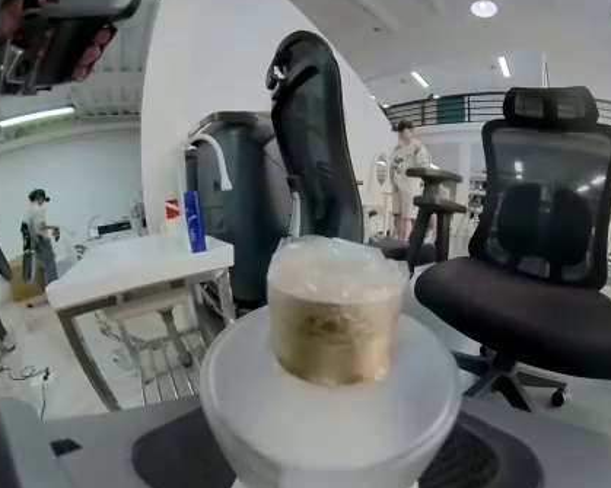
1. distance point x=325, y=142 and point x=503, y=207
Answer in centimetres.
65.3 cm.
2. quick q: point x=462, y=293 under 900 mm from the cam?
Yes.
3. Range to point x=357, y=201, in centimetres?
63.5 cm.
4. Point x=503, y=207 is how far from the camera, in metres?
0.611 m.
